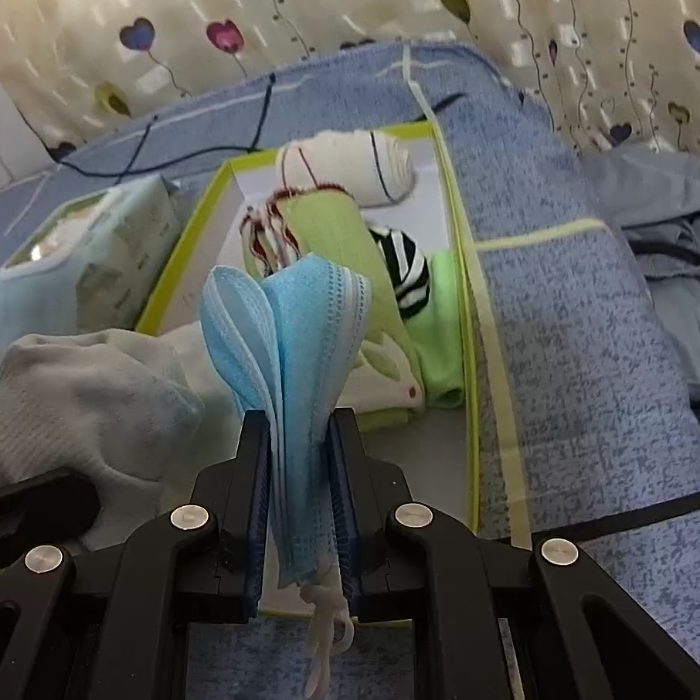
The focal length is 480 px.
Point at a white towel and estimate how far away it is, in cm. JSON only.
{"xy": [370, 164], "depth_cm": 25.9}
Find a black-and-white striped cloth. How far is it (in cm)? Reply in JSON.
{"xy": [404, 262], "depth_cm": 20.7}
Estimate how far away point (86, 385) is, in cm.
11.8
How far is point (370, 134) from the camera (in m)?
0.265
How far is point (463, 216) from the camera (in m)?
0.250
